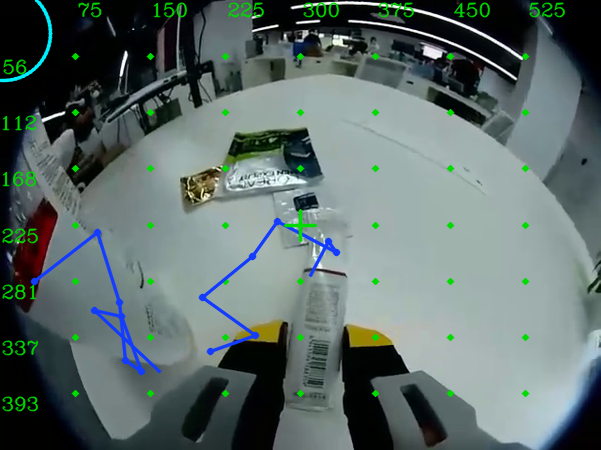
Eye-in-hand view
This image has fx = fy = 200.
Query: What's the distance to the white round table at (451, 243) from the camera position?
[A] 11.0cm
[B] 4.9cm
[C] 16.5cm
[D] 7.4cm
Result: C
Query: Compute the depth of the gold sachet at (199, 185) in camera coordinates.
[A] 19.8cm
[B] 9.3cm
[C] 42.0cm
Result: A
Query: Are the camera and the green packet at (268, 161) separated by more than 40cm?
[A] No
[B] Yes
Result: A
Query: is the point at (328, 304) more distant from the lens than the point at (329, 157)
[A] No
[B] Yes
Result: A
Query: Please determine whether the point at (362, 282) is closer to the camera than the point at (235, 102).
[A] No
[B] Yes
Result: B
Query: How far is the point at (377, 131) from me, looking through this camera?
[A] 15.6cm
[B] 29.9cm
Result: B
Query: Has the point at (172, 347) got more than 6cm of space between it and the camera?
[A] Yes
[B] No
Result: A
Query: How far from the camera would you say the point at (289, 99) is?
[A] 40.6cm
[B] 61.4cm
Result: A
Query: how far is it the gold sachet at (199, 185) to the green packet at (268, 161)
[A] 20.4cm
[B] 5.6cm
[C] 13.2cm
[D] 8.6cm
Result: D
